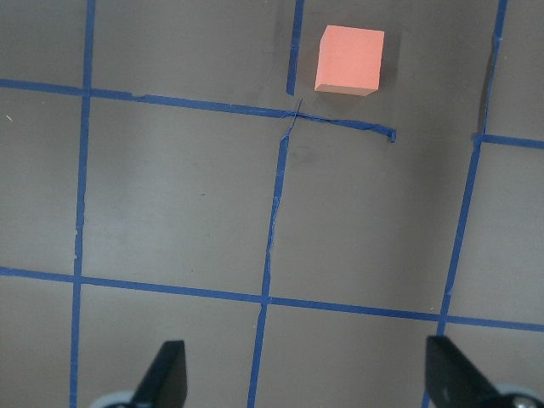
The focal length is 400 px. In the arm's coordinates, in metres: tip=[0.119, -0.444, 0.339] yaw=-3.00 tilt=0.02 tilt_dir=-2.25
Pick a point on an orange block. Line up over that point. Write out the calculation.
Orange block: at (348, 59)
Going straight down, the gripper lands at: (282, 226)
Gap right in the picture ≈ 0.073 m
Gap up in the picture ≈ 0.185 m
Picture right, in the arm's axes = (cos(yaw), sin(yaw)) = (cos(-3.00), sin(-3.00)) = (-0.990, -0.141)
Picture up, in the arm's axes = (-sin(yaw), cos(yaw)) = (0.141, -0.990)
Move = gap right * picture right + gap up * picture up = 0.073 * (-0.990, -0.141) + 0.185 * (0.141, -0.990) = (-0.046, -0.193) m
New position = tip + move = (0.119, -0.444) + (-0.046, -0.193) = (0.073, -0.637) m
Distance to move = sqrt((-0.046)^2 + (-0.193)^2) = 0.198 m
Lined up to begin with (within 0.02 m)? 0.198 >= 0.02, so no
